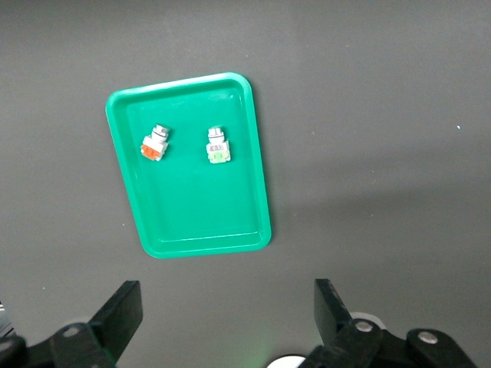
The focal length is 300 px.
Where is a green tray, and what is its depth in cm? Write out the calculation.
Location: (196, 207)
Endpoints: (175, 82), (201, 254)
Apparent size = √((201 - 175)² + (254 - 82)²) = 174 px
Real size ≈ 33.0 cm
Distance = focal length × real size / apparent size = 300 × 33.0 / 174 = 56.9 cm
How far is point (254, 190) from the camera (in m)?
0.561
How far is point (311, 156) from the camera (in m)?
0.546
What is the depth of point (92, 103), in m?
0.553
